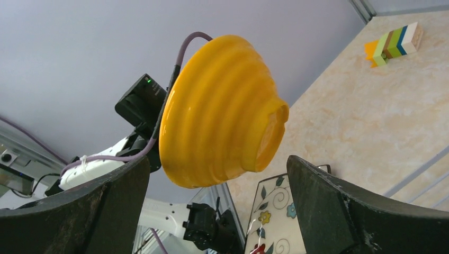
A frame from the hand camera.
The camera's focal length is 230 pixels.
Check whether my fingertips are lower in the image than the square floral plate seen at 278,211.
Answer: no
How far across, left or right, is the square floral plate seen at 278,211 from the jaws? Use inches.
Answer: right 5.0in
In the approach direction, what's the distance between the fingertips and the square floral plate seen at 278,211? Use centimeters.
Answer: 11.2cm
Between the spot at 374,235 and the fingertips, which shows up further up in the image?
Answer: the fingertips
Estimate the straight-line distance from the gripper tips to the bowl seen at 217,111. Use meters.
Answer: 0.034m
